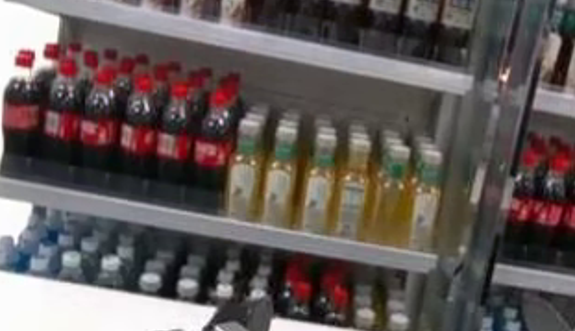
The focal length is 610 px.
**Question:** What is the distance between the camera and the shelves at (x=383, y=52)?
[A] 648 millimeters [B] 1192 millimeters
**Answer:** [B]

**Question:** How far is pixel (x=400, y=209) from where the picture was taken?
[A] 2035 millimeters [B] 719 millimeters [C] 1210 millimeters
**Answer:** [C]

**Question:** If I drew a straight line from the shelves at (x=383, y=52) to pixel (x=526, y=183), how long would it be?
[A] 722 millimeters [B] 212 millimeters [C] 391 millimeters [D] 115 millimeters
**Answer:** [C]

